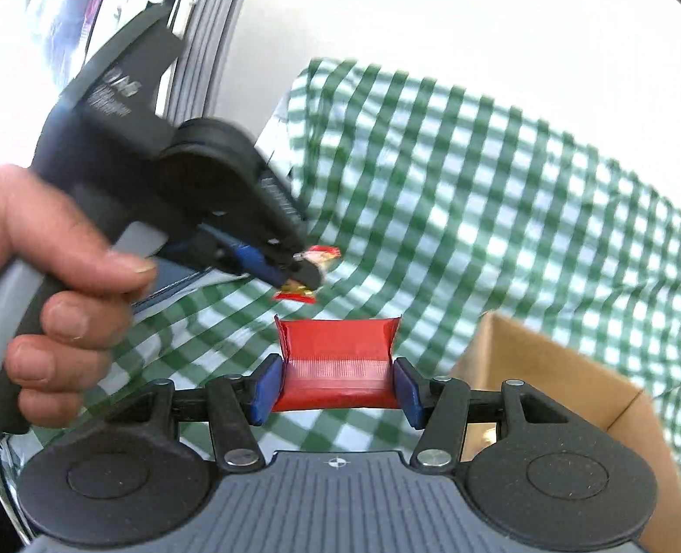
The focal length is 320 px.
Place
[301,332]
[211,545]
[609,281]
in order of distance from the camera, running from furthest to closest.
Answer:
[609,281] → [301,332] → [211,545]

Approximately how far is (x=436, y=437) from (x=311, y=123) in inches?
23.39

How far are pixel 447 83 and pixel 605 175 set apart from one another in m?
0.372

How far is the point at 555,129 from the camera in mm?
493

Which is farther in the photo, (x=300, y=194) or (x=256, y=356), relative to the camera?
(x=300, y=194)

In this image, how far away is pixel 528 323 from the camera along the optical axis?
1.734 feet

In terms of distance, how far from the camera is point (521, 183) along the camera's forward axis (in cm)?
52.0

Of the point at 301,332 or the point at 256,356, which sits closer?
the point at 301,332

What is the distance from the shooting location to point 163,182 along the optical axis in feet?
0.377

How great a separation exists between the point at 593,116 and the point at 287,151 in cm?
67.5

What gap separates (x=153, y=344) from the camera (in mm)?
308

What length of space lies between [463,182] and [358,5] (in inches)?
22.05

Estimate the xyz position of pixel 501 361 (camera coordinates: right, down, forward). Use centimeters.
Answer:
(20.5, 10.7, 36.6)

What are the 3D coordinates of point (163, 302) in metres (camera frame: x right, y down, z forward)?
(-0.232, 0.033, 0.380)

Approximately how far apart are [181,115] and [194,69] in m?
0.144

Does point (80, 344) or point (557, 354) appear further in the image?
point (557, 354)

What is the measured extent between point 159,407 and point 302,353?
0.078 metres

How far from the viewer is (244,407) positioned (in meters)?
0.088

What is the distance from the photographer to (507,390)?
8.2 cm

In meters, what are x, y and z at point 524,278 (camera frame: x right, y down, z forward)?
(0.333, 0.002, 0.525)

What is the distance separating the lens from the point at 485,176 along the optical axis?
0.540 m

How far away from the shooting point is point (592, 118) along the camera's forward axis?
1.624 feet

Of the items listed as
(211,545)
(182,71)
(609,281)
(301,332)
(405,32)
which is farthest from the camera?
(182,71)
